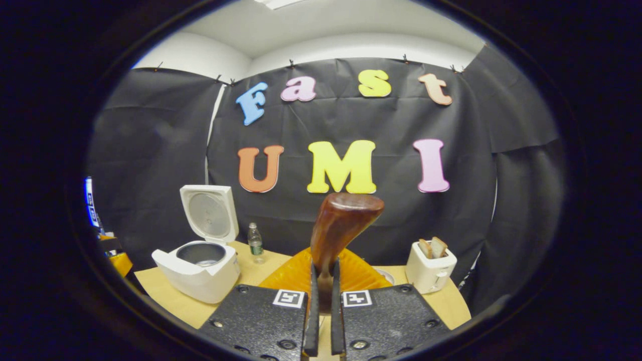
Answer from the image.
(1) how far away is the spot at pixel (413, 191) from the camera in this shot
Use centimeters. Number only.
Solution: 68.1
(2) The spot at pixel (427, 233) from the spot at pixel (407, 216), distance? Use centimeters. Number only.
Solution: 15.9
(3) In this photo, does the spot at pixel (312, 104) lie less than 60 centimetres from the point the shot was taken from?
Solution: No
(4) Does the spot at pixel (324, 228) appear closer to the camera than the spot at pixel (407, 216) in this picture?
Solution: Yes
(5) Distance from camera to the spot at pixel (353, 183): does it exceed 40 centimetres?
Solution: Yes
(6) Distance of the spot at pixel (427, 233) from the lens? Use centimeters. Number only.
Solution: 64.6
